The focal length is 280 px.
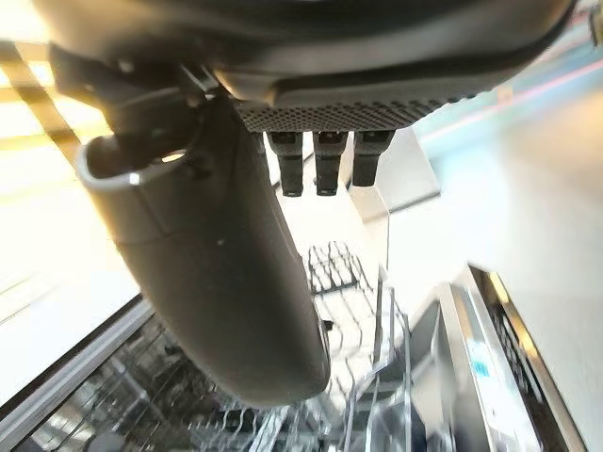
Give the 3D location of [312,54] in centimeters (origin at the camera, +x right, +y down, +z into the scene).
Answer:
(0.2, -3.2, 5.0)

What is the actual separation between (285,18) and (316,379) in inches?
3.64

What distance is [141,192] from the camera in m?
0.054

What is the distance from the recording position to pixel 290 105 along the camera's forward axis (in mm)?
65

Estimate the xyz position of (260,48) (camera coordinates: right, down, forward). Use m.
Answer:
(-0.007, -0.032, 0.049)

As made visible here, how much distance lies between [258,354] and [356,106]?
0.225 ft

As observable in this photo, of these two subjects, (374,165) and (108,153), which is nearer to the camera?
(108,153)

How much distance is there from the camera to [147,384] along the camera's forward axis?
39.0 centimetres

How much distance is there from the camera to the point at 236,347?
0.076 m

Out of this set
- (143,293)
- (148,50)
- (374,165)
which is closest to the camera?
(148,50)

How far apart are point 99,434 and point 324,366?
1.208 ft

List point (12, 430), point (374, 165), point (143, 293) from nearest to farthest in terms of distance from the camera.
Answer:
1. point (143, 293)
2. point (374, 165)
3. point (12, 430)

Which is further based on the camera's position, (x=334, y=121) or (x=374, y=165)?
(x=374, y=165)

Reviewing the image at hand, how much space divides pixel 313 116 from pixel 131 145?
43 mm

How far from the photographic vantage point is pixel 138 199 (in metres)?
0.054

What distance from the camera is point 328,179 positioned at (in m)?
0.164

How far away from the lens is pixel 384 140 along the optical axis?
0.393ft

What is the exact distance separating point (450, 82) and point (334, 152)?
8.7cm

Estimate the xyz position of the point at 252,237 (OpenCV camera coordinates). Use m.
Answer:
(-0.011, 0.001, 0.064)

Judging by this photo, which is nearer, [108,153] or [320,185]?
[108,153]

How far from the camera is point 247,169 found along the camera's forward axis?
0.200 ft

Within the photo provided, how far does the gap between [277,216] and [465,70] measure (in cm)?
4.9

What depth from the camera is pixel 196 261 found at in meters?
0.061
